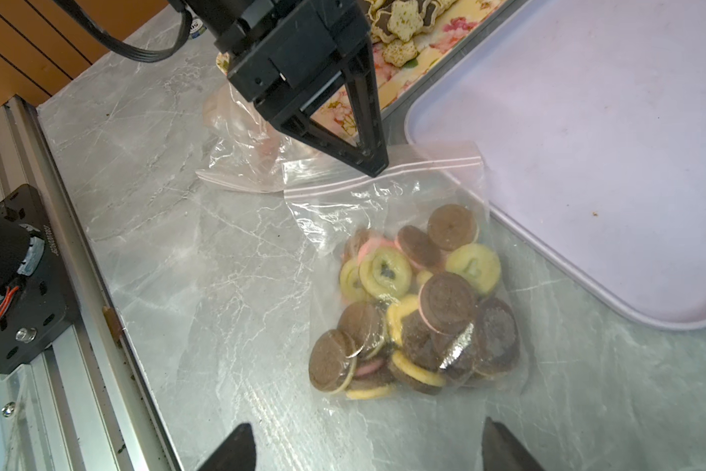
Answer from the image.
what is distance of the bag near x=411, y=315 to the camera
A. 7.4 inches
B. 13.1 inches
A.
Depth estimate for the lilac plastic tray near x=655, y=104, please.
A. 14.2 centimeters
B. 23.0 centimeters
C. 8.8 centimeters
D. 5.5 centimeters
B.
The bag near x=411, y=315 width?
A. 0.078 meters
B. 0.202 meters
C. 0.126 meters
C.
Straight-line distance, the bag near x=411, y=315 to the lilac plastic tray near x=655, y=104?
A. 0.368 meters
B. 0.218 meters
B.
